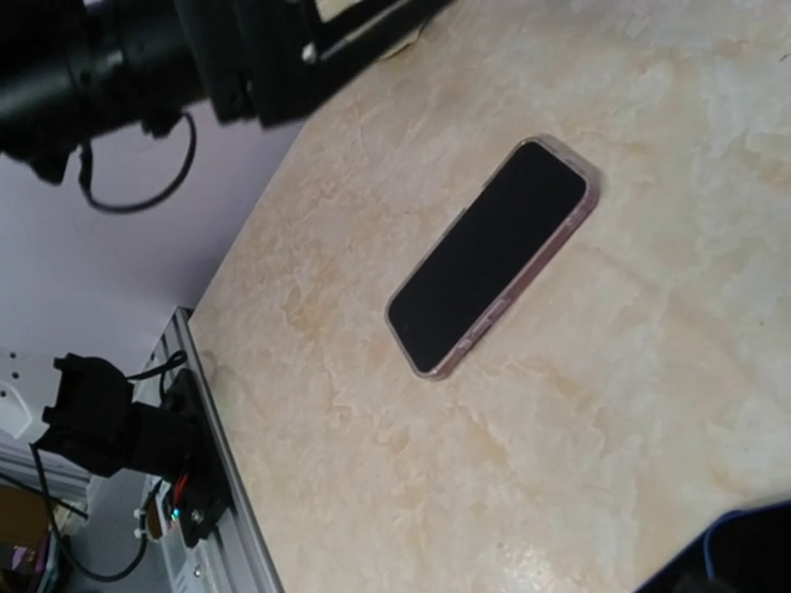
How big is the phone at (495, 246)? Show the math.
True size ≈ 15.7 cm
Edges: (405, 353), (575, 153)
Apparent size = √((575 - 405)² + (353 - 153)²) = 262 px
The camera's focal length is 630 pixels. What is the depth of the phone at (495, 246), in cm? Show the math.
Depth = focal length · true size / apparent size = 630 · 15.7 / 262 = 37.8 cm
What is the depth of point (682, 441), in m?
0.249
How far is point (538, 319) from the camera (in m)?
0.333
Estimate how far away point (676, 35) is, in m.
0.325
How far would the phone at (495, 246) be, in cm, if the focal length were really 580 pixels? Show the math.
Depth = focal length · true size / apparent size = 580 · 15.7 / 262 = 34.8 cm
